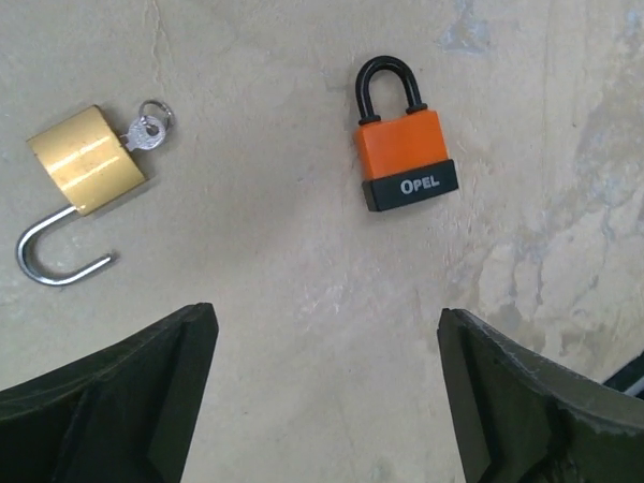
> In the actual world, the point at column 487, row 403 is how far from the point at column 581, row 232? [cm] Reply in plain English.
A straight line from the point at column 487, row 403 to the point at column 581, row 232 would be 22.5cm long.
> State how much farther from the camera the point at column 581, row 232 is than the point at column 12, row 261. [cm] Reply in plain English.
The range offset of the point at column 581, row 232 beyond the point at column 12, row 261 is 7.1cm.
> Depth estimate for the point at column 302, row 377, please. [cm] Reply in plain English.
The camera sees the point at column 302, row 377 at a depth of 24.9cm.
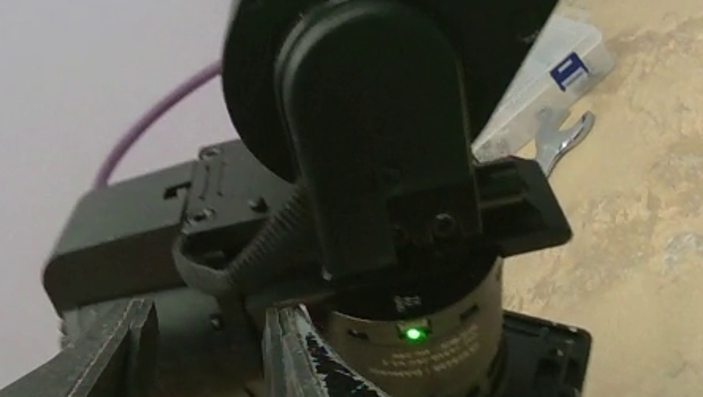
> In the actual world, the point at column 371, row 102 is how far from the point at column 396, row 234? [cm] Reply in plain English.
A straight line from the point at column 371, row 102 to the point at column 396, row 234 would be 3.3cm long.
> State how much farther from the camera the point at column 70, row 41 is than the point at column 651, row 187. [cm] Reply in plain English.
The range offset of the point at column 70, row 41 beyond the point at column 651, row 187 is 12.6cm.
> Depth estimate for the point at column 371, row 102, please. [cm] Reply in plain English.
The camera sees the point at column 371, row 102 at a depth of 13.0cm.
